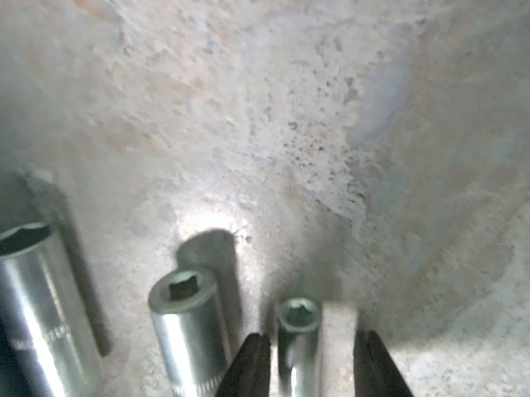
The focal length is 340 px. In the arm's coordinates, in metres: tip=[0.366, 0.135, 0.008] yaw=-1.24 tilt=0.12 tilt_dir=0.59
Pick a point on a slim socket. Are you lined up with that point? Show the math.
Slim socket: at (298, 376)
Going straight down, the gripper lands at: (305, 351)
Error right in the image: about -0.002 m
Error up in the image: about 0.002 m
Image right, in the arm's axes = (cos(yaw), sin(yaw)) = (cos(-1.24), sin(-1.24)) = (0.325, -0.946)
Image up, in the arm's axes = (-sin(yaw), cos(yaw)) = (0.946, 0.325)
Move = error right * image right + error up * image up = -0.002 * (0.325, -0.946) + 0.002 * (0.946, 0.325) = (0.001, 0.003) m
New position = tip + move = (0.366, 0.135) + (0.001, 0.003) = (0.367, 0.138) m
Length of the move = sqrt(0.001^2 + 0.003^2) = 0.003 m
Lined up (within 0.02 m)? 0.003 < 0.02, so yes
